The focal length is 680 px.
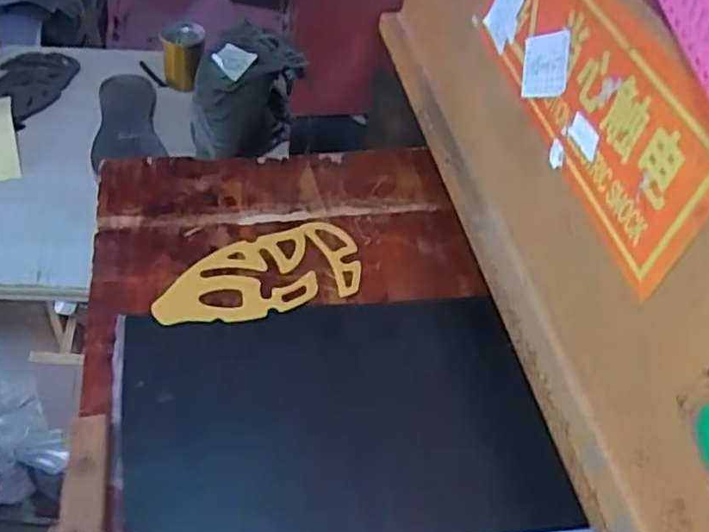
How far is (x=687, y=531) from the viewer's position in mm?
466

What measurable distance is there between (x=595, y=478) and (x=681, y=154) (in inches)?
9.49

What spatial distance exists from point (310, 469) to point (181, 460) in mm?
114

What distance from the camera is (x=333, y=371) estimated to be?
2.156ft

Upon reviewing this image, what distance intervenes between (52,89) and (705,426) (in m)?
1.114

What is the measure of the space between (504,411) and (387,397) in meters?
0.103

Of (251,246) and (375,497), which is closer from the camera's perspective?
(375,497)

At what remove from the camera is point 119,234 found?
753 mm

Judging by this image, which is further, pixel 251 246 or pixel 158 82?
pixel 158 82

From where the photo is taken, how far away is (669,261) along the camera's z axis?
46.8cm

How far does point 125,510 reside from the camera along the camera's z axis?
0.548 m

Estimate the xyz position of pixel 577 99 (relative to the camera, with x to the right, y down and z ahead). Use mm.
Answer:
(170, -128, 555)

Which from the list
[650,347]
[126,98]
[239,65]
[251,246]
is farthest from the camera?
[126,98]

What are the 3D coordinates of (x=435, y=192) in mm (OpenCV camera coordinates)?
(99, -92, 877)

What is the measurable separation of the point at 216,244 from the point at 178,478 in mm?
280

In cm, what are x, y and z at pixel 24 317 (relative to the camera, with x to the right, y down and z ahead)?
(-63.3, 9.9, 123.8)

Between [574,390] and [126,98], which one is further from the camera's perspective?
[126,98]

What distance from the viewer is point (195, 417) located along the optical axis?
0.611m

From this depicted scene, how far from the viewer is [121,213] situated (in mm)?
773

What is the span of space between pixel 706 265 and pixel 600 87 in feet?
0.526

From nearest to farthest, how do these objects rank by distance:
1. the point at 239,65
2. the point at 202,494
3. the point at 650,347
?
the point at 650,347 → the point at 202,494 → the point at 239,65

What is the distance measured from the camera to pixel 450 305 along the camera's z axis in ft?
2.367

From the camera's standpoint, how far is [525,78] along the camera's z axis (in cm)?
61.5
